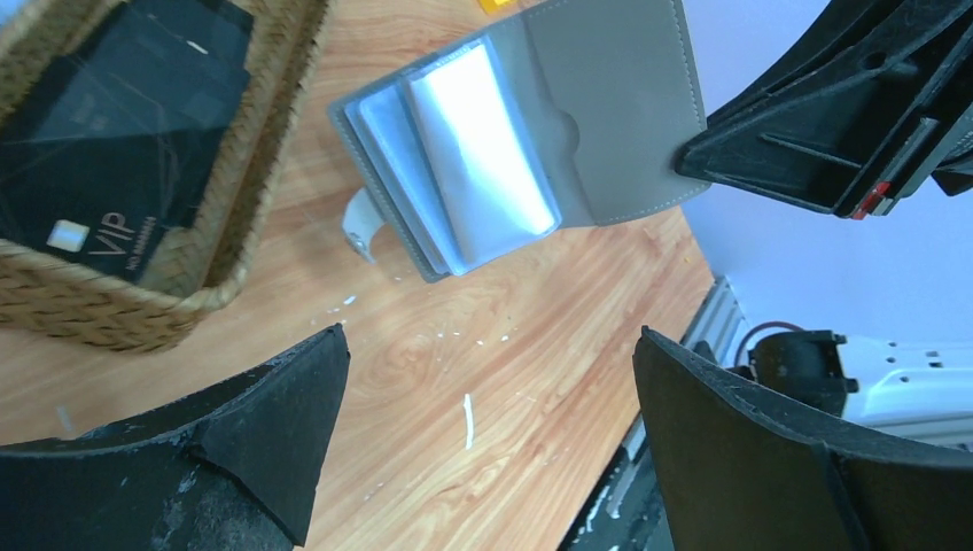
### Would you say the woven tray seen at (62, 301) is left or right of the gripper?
Left.

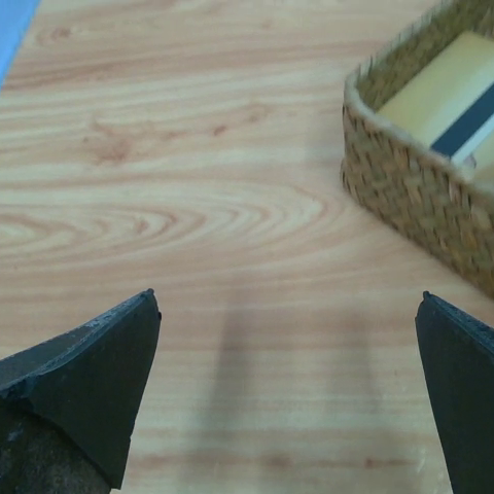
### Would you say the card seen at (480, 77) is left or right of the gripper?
Right.

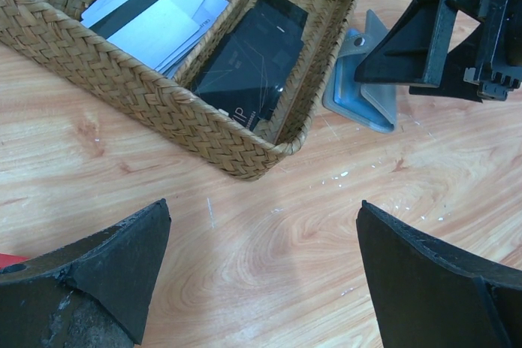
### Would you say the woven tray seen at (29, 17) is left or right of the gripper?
Left.

